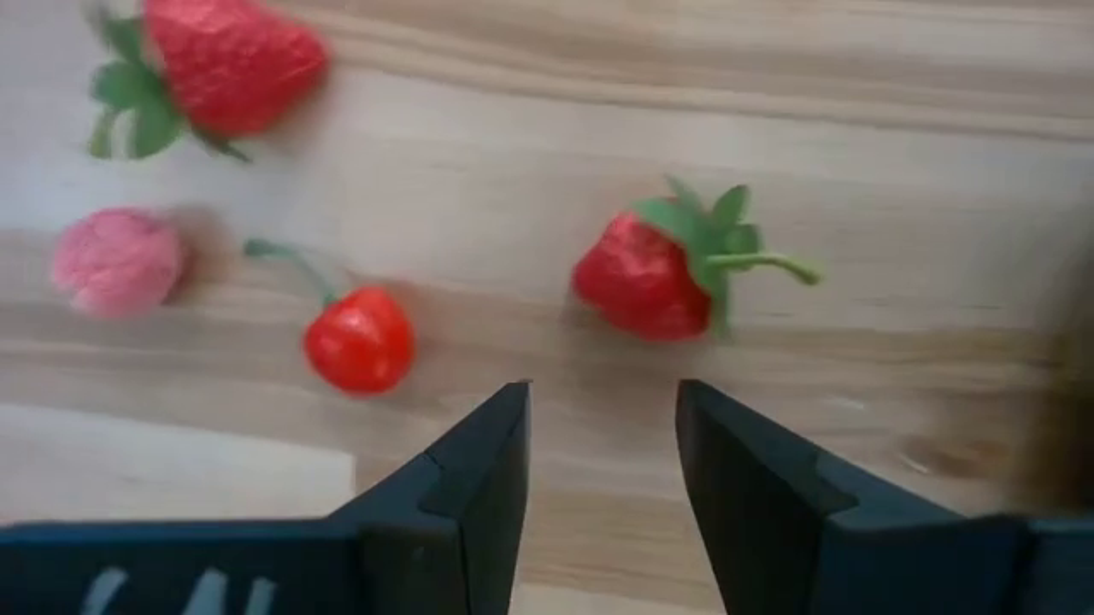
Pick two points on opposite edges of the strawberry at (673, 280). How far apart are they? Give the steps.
Actual size ≈ 4.1 cm
Edges: (612, 324), (752, 224)
Size in the image = sqrt((752 - 612)^2 + (324 - 224)^2) = 172 px
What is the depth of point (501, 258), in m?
0.141
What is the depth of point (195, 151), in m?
0.145
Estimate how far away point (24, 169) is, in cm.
15.1
